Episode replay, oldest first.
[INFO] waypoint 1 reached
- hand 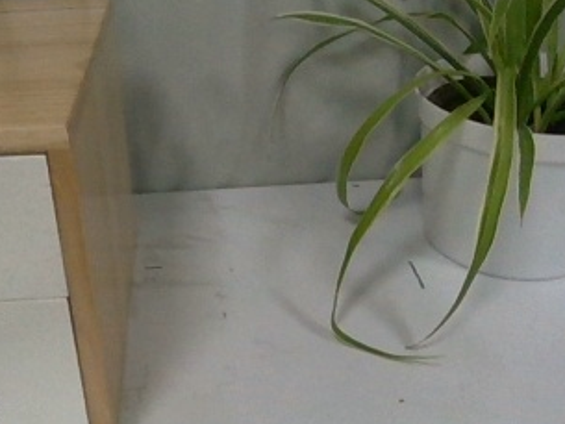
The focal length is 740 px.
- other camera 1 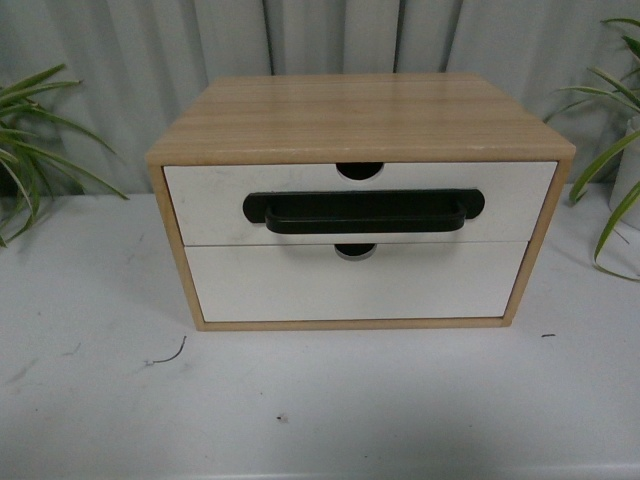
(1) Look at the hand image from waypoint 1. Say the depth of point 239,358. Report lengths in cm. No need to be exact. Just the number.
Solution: 52
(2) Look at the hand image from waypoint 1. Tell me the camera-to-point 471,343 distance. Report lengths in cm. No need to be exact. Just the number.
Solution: 54
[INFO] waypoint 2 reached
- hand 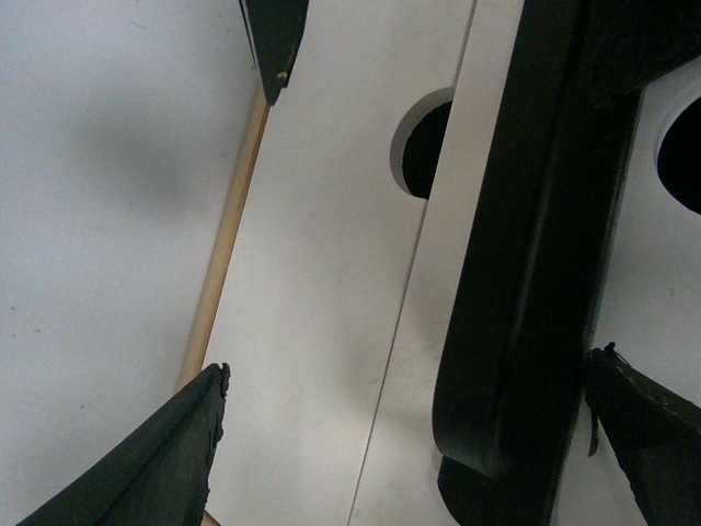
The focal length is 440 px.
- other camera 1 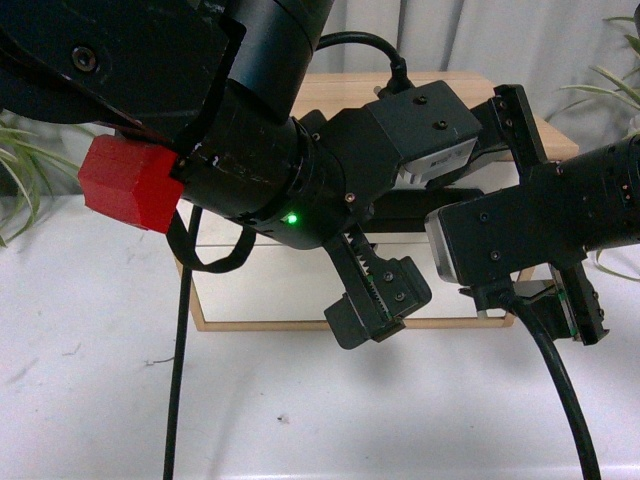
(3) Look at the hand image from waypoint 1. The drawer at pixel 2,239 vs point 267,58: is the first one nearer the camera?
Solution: yes
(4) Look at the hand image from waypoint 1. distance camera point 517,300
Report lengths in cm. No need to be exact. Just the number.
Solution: 59
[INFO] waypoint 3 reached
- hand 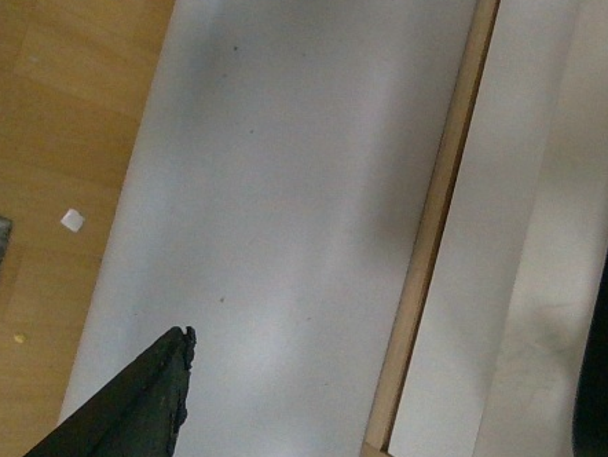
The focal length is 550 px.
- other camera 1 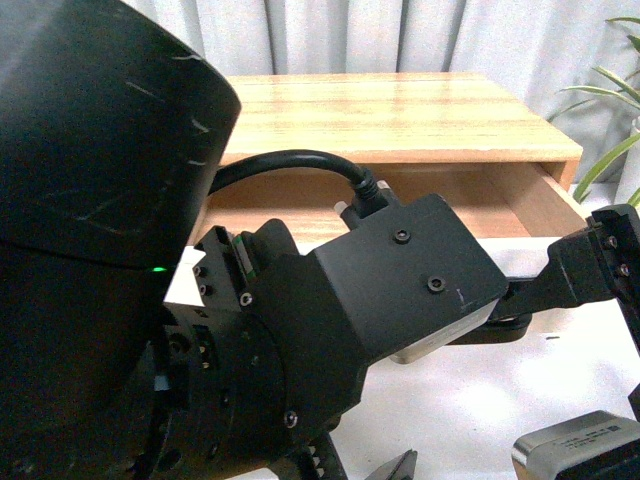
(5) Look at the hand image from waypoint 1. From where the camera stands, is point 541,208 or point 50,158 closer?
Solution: point 50,158
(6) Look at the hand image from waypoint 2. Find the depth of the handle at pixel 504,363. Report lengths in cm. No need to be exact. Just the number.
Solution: 9
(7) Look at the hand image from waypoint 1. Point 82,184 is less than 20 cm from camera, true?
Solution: no
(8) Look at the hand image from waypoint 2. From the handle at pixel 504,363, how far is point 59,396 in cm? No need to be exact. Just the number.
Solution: 19
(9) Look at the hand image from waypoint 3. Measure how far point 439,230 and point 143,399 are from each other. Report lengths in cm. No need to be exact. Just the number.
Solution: 24
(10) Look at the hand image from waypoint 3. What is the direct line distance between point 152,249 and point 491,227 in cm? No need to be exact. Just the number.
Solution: 17
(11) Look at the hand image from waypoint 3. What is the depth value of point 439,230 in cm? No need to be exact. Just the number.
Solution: 31
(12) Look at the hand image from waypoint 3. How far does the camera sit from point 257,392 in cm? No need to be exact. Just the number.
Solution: 25
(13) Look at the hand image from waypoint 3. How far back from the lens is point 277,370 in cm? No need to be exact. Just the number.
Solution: 25
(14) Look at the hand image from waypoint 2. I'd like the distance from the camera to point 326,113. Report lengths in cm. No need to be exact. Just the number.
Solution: 19
